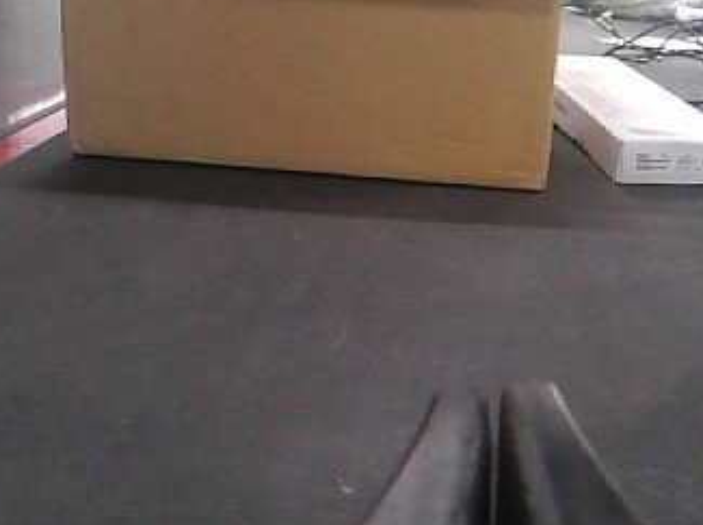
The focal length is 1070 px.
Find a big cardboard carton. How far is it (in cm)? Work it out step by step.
Location: (243, 33)
Edges: (64, 19), (554, 59)
Size in the image = sqrt((554 - 64)^2 + (59 - 19)^2) = 492 px
Actual size ≈ 43.7 cm
Depth = focal length * actual size / size in the image = 1070 * 43.7 / 492 = 95.0 cm
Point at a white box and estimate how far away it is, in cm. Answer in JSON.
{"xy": [632, 126], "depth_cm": 111.6}
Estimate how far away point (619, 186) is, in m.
1.049
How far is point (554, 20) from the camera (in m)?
0.958
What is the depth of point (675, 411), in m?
0.581
